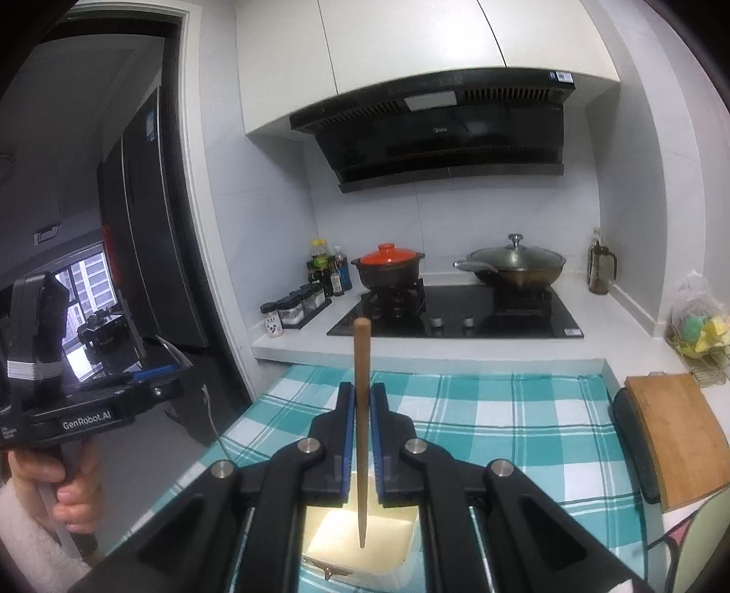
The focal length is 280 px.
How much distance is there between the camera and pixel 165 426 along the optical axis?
166.8cm

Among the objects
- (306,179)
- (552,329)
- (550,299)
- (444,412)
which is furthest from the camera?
(306,179)

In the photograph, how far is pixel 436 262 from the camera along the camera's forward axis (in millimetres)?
1138

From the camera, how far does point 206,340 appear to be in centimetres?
90.2

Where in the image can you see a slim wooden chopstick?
[361, 433]

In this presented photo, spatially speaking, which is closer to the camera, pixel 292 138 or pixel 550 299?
pixel 550 299

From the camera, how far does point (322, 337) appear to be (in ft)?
2.824

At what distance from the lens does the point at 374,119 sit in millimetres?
774

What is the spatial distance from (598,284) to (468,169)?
26.04 inches

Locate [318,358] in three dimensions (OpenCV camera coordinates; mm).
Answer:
(-117, 123, 786)

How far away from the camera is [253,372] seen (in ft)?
2.938

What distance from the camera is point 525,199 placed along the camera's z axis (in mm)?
878

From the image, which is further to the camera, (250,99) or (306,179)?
(306,179)

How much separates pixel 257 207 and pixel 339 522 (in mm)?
954

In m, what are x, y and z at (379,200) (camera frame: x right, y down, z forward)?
(0.084, -0.487, 1.112)

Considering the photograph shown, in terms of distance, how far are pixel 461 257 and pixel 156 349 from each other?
61.77 inches

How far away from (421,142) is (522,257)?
511 millimetres

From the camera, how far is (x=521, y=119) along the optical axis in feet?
2.039
